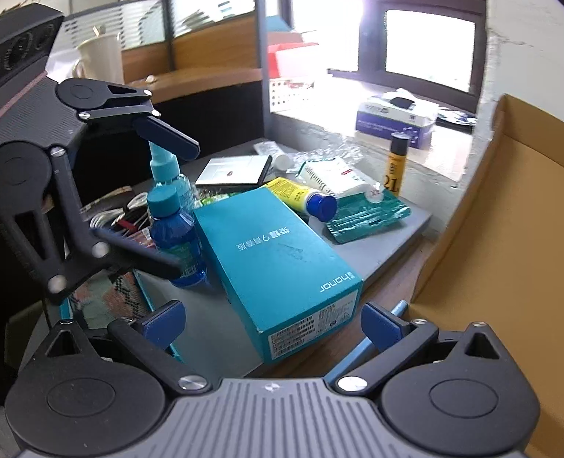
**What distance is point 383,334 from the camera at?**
Looks like 104 mm.

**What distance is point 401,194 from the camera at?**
Looks like 403 mm.

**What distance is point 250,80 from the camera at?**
Looks like 491 mm.

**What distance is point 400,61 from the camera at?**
Looks like 1062 mm.

